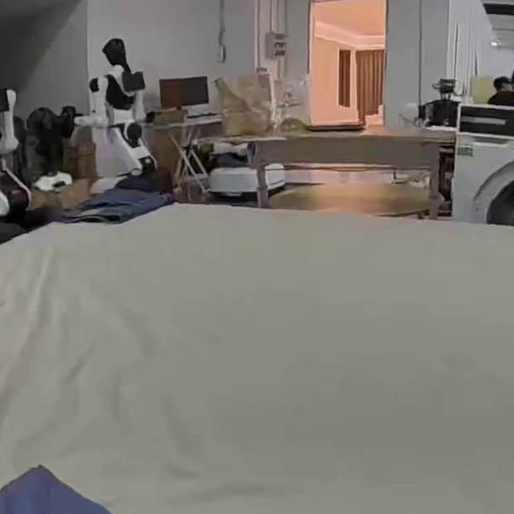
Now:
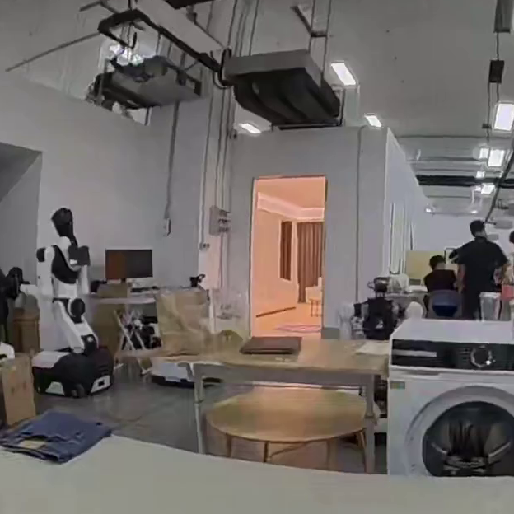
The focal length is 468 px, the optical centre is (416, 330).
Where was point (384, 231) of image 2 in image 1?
[448, 50]
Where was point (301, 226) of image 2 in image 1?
[361, 55]
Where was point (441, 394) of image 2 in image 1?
[509, 164]
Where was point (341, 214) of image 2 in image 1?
[403, 34]
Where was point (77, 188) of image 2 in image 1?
[126, 25]
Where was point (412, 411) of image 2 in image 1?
[478, 181]
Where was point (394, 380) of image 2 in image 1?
[461, 147]
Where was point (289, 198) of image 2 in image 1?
[347, 25]
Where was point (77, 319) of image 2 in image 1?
[133, 143]
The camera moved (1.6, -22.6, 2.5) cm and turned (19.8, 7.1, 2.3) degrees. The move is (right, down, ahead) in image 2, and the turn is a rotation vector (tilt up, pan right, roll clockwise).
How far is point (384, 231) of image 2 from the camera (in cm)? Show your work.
Same point in image 1: (448, 50)
Lens distortion: too large to triangulate
Depth ≈ 643.0 cm
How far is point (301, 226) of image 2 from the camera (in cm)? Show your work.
Same point in image 1: (361, 55)
Lens distortion: too large to triangulate
Depth ≈ 676.5 cm
